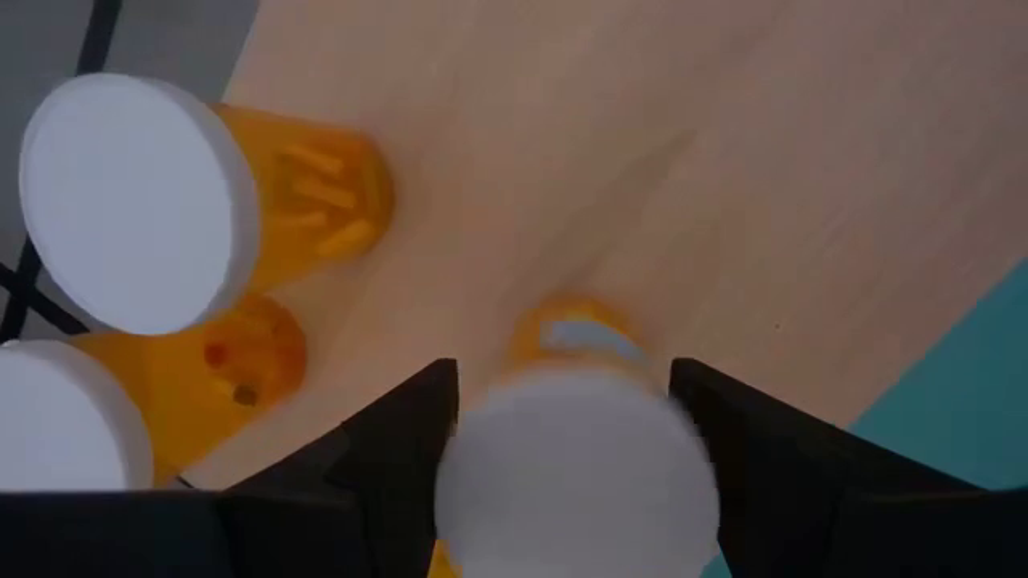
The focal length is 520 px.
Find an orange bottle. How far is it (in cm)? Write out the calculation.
Pixel: (579, 442)
Endpoints: (453, 435), (699, 435)
Apparent size = 699 - 453 = 246 px
Physical size ~ 4.1 cm
Depth = focal length * physical size / apparent size = 520 * 4.1 / 246 = 8.7 cm
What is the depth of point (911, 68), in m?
0.111
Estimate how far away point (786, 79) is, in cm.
11.7
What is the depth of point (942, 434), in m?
0.130
